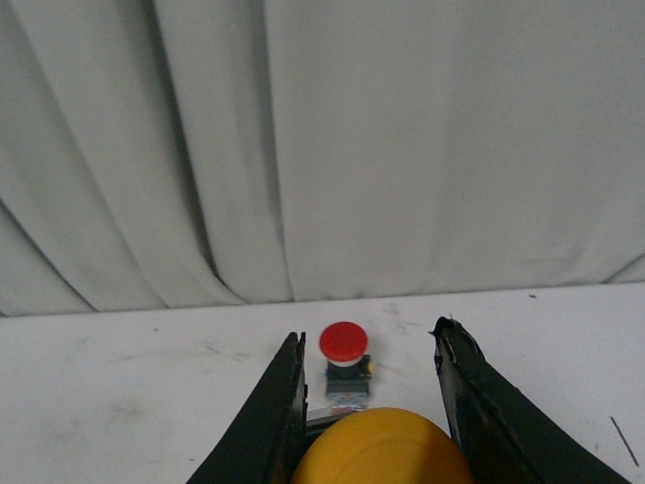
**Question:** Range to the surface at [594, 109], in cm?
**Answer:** ~31.2 centimeters

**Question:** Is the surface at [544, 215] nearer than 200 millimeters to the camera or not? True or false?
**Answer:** false

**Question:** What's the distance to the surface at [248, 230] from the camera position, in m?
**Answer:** ~0.386 meters

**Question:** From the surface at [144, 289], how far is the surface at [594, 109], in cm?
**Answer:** ~42.9 centimeters

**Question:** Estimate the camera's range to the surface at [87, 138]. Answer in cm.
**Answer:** ~31.5 centimeters

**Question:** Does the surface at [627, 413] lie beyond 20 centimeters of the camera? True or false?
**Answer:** true

